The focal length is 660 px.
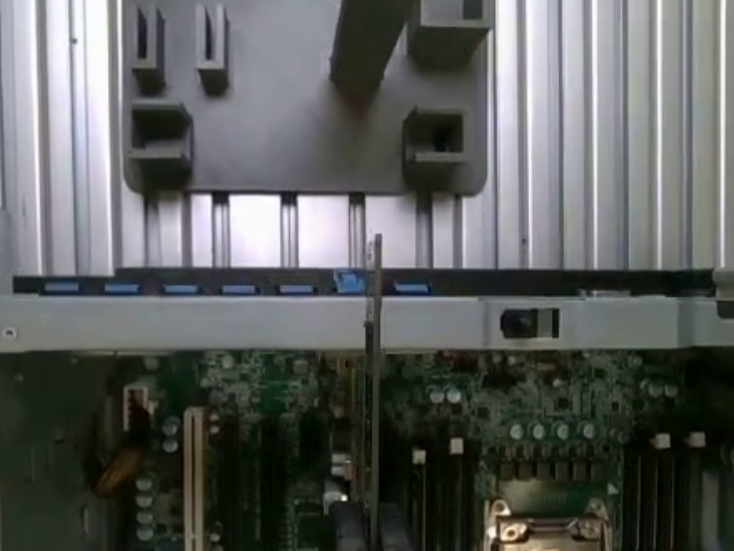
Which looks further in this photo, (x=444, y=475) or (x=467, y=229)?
(x=467, y=229)

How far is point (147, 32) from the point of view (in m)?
0.351

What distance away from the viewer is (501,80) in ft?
1.316

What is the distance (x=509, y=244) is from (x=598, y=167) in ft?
0.231

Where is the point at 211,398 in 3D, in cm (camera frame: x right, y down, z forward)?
(-8.5, 6.7, 35.0)

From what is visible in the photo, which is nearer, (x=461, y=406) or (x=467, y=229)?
(x=461, y=406)

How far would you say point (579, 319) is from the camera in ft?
0.725

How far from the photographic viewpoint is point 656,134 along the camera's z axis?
412 mm

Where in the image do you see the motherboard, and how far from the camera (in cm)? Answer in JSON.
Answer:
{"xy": [487, 431], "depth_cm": 37.0}

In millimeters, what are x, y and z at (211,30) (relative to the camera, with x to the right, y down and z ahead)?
(-85, -132, 358)

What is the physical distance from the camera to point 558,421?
1.229 ft

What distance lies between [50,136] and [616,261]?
33.8 cm

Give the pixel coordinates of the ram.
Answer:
[372,383]

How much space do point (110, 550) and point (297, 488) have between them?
10.3 cm

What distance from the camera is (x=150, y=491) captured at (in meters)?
0.344

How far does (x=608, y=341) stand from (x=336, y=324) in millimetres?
90

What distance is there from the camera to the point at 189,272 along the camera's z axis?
1.166ft

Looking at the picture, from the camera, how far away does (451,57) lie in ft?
1.271
